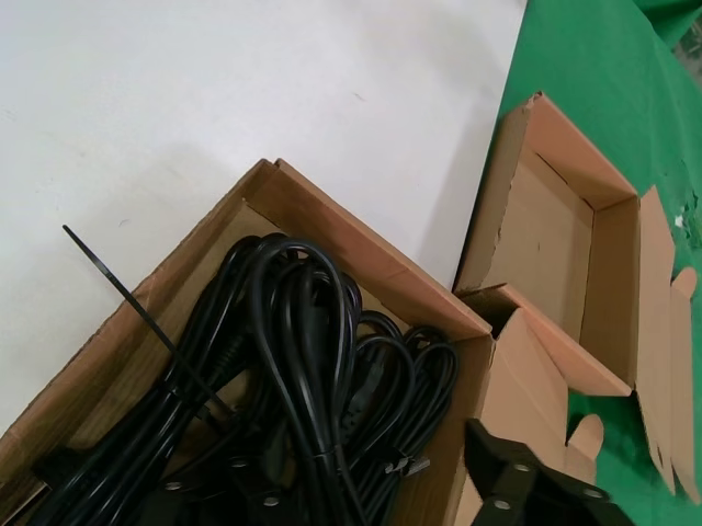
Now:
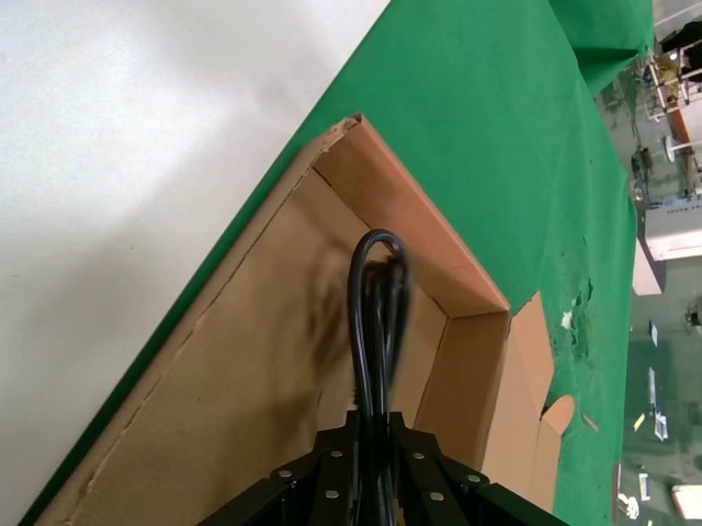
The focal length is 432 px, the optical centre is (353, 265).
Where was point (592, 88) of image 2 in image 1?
[671, 39]
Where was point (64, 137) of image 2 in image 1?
[427, 123]
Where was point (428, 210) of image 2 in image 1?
[580, 137]
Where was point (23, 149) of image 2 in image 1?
[419, 130]
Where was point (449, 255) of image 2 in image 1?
[594, 164]
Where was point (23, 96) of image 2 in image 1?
[413, 109]
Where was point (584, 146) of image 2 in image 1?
[669, 91]
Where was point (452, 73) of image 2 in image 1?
[564, 60]
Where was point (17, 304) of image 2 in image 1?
[433, 189]
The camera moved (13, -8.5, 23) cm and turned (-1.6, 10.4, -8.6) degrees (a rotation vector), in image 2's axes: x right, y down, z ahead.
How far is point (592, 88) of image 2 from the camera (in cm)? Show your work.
In image 1: (671, 39)
Lens distortion: small
Without the rotation = (671, 39) rotated by (1.6, -10.4, 8.6) degrees = (593, 90)
Shift in y = 90 - 88 = 2 px, too small to triangulate
Depth: about 112.7 cm
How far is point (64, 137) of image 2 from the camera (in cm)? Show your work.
In image 1: (427, 123)
Lens distortion: small
Without the rotation = (427, 123) rotated by (1.6, -10.4, 8.6) degrees = (369, 119)
Shift in x = 369 - 64 = 305 px
Pixels from centre = 369 - 353 = 16 px
Depth = (focal length * move right - pixels from centre * move ahead) / shift = (432 * 13 - 16 * 23) / 305 = (5616 - 368) / 305 = 5248 / 305 = 17.2 cm
